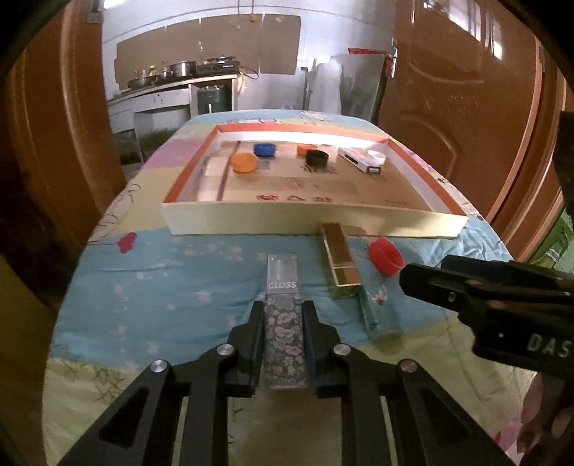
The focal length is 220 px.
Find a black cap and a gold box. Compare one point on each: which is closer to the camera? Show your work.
Black cap: at (316, 158), depth ≈ 25.4 cm
Gold box: at (339, 256), depth ≈ 14.9 cm
Depths: 14.9 < 25.4
Answer: gold box
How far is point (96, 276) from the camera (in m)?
0.134
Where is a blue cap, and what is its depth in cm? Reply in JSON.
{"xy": [264, 149], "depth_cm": 26.1}
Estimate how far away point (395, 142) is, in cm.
44.9
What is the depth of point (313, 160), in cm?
25.5
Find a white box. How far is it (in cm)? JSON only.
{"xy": [359, 161], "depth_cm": 26.6}
